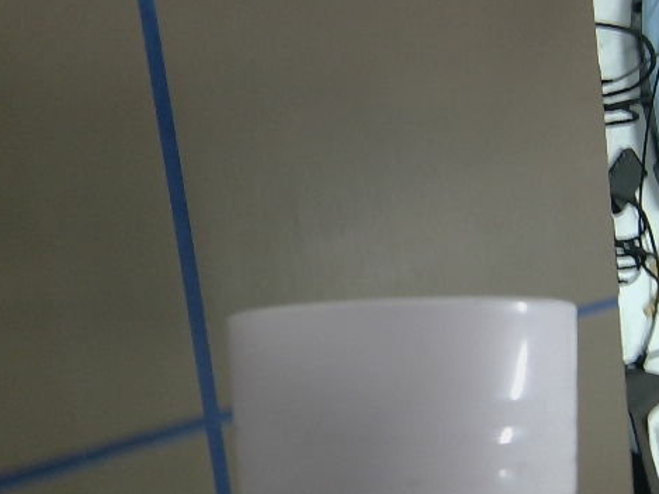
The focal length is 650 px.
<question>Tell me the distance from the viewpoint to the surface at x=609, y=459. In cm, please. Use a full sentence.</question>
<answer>The camera sees the surface at x=609, y=459 at a depth of 60.9 centimetres.</answer>
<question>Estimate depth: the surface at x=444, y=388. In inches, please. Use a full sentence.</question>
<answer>The surface at x=444, y=388 appears at a camera distance of 3.6 inches.</answer>
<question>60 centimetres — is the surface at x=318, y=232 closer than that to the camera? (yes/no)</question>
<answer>Yes.</answer>
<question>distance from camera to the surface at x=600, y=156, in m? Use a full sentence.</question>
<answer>The camera is separated from the surface at x=600, y=156 by 0.587 metres.</answer>
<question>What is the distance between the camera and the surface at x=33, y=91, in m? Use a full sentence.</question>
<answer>Along the camera's viewing axis, the surface at x=33, y=91 is 0.367 metres out.</answer>
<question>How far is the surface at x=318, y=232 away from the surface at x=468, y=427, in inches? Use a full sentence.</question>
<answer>The straight-line distance between the surface at x=318, y=232 and the surface at x=468, y=427 is 14.4 inches.</answer>
